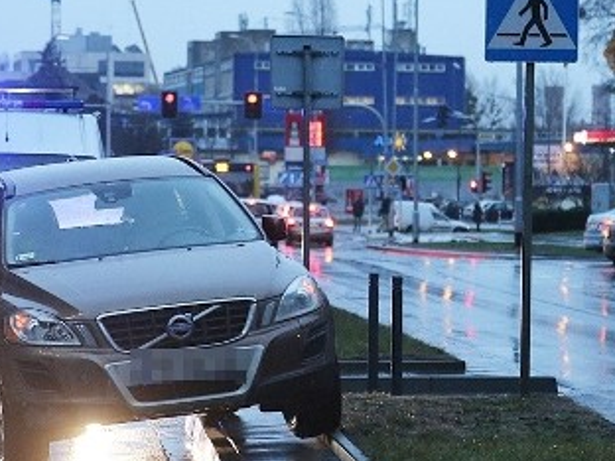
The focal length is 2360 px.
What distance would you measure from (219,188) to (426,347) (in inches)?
278

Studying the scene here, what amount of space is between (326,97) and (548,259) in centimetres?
4154

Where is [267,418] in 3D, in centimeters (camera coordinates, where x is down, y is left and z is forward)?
(130, 28, 1632)

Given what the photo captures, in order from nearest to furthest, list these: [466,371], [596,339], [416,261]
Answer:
1. [466,371]
2. [596,339]
3. [416,261]

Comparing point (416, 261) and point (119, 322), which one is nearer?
point (119, 322)

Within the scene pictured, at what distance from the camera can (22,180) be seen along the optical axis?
51.9ft

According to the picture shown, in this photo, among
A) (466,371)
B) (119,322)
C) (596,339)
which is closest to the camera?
(119,322)

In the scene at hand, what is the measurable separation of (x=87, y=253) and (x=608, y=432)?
11.5ft

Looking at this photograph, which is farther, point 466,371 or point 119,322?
point 466,371

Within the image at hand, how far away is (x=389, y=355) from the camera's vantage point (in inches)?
834

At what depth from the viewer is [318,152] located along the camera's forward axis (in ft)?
255

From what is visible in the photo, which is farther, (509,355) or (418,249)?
(418,249)

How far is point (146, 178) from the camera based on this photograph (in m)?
15.6

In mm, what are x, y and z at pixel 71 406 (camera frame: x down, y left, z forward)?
(997, 1331, 13329)

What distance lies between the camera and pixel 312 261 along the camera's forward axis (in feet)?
185

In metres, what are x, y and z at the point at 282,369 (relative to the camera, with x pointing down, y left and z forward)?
(0.81, 0.14, 13.80)

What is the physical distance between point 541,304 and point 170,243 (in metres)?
22.0

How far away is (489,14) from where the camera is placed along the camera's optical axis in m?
16.9

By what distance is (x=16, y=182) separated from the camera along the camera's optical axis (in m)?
15.8

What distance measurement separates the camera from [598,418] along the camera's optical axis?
16.0 meters

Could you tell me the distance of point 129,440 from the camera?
15.9m

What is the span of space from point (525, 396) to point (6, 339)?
5.17m

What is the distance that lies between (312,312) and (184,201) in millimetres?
1725
